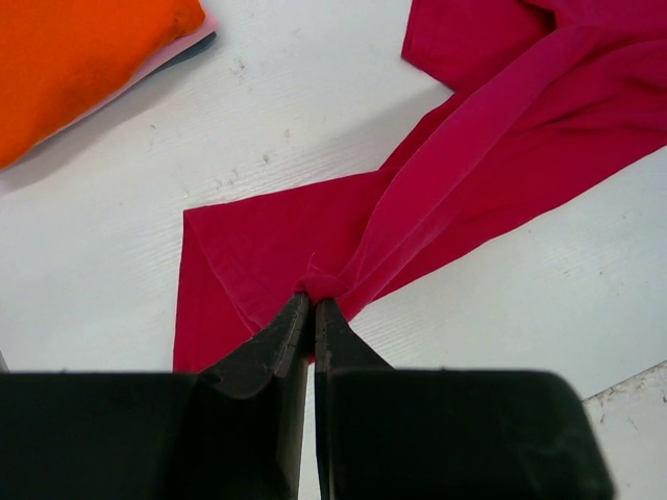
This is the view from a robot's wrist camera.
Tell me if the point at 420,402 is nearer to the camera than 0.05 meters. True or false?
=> true
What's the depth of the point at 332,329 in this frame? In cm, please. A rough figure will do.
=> 11 centimeters
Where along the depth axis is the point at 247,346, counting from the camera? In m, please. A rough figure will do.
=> 0.09 meters
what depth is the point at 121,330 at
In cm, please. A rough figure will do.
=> 36 centimeters
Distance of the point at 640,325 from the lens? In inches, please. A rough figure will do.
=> 16 inches
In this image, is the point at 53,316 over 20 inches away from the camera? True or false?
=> false
